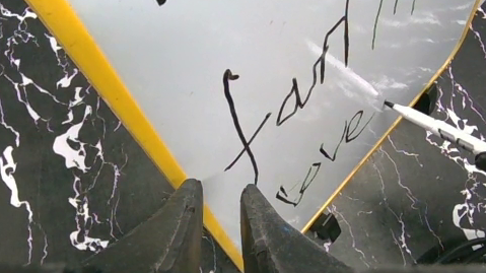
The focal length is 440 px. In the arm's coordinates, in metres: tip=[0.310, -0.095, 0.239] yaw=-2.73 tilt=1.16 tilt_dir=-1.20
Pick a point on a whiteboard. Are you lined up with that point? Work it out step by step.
Whiteboard: at (274, 3)
Spot straight below the gripper: (212, 206)
Error right in the picture: about 0.015 m
Error up in the picture: about 0.055 m
Picture right, in the arm's axes = (cos(yaw), sin(yaw)) = (cos(-2.73), sin(-2.73)) = (-0.916, -0.400)
Picture up, in the arm's axes = (-sin(yaw), cos(yaw)) = (0.400, -0.916)
Move = error right * picture right + error up * picture up = 0.015 * (-0.916, -0.400) + 0.055 * (0.400, -0.916) = (0.008, -0.056) m
Goal = tip + move = (0.310, -0.095) + (0.008, -0.056) = (0.318, -0.151) m
Distance to move = sqrt(0.008^2 + (-0.056)^2) = 0.057 m
Lined up (within 0.02 m)? 0.057 >= 0.02, so no
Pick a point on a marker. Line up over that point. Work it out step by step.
Marker: at (475, 145)
Spot straight below the gripper: (212, 206)
Error right in the picture: about 0.172 m
Error up in the picture: about 0.049 m
Picture right, in the arm's axes = (cos(yaw), sin(yaw)) = (cos(-2.73), sin(-2.73)) = (-0.916, -0.400)
Picture up, in the arm's axes = (-sin(yaw), cos(yaw)) = (0.400, -0.916)
Move = error right * picture right + error up * picture up = 0.172 * (-0.916, -0.400) + 0.049 * (0.400, -0.916) = (-0.138, -0.114) m
Goal = tip + move = (0.310, -0.095) + (-0.138, -0.114) = (0.172, -0.209) m
Distance to move = sqrt((-0.138)^2 + (-0.114)^2) = 0.179 m
Already lined up (within 0.02 m)? 0.179 >= 0.02, so no
